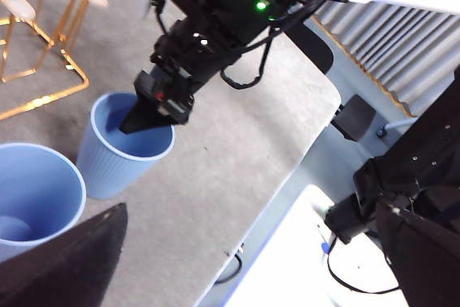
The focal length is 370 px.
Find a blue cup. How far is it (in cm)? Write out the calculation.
Pixel: (114, 157)
Endpoints: (90, 112), (141, 174)
Apparent size = sqrt((141 - 90)**2 + (174 - 112)**2) = 80 px
Actual size ~ 7.8 cm
Depth = focal length * actual size / apparent size = 370 * 7.8 / 80 = 36.1 cm
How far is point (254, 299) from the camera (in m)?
0.469
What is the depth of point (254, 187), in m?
0.571
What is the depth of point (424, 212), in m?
1.574
